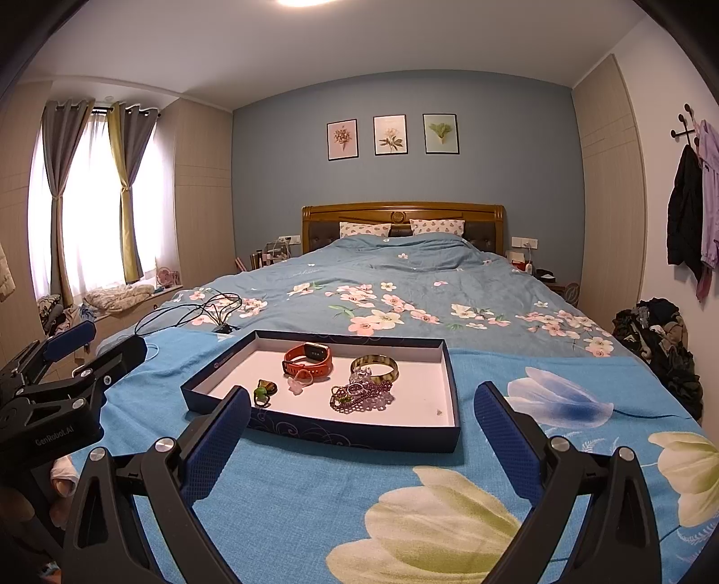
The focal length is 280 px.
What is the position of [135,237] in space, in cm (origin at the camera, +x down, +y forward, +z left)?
(-66.6, 182.3, 204.4)

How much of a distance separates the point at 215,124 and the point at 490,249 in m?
3.04

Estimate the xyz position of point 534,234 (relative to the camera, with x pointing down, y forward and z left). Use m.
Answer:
(-0.674, 2.022, -1.526)

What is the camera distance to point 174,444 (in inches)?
2.39

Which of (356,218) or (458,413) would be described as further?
(356,218)

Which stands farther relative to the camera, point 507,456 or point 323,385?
point 323,385

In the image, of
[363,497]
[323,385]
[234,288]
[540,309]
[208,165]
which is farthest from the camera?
[208,165]

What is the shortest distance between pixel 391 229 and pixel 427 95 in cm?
134.7

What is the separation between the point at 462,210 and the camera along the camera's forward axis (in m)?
2.08

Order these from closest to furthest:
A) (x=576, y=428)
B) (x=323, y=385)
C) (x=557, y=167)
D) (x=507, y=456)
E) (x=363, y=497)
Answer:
(x=507, y=456) < (x=363, y=497) < (x=576, y=428) < (x=323, y=385) < (x=557, y=167)

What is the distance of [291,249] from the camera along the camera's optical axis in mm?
2670

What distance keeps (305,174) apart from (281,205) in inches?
15.94

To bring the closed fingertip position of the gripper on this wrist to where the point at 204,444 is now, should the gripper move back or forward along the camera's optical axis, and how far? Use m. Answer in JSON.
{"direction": "back", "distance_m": 0.061}

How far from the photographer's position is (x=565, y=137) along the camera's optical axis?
5.279ft

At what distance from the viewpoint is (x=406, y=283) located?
1.09 m

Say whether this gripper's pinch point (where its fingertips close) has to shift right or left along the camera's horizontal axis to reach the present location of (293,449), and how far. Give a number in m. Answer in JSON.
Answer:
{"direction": "left", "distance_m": 0.064}

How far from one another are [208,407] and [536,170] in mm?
2675

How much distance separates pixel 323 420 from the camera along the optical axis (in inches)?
8.89

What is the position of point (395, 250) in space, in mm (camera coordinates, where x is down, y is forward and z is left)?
(-429, 1927, -244)

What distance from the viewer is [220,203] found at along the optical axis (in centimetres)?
252.3

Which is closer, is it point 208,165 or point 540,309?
point 540,309

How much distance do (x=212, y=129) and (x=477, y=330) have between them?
3106mm

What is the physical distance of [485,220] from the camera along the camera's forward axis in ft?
6.66

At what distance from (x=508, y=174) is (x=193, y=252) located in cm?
298.2

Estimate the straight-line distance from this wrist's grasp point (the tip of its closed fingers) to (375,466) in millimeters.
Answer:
125

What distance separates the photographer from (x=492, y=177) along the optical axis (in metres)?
1.98

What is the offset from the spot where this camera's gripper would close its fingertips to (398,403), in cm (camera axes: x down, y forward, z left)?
(6.6, 16.4, -4.0)
